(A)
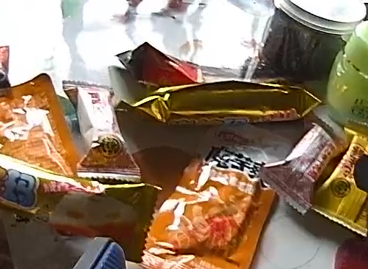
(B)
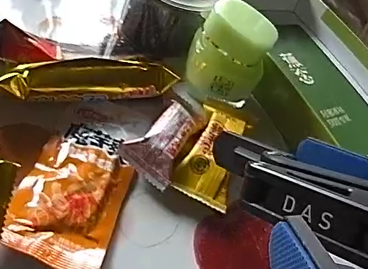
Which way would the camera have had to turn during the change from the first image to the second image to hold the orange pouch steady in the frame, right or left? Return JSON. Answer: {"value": "left"}
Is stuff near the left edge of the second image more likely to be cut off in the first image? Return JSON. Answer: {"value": "no"}
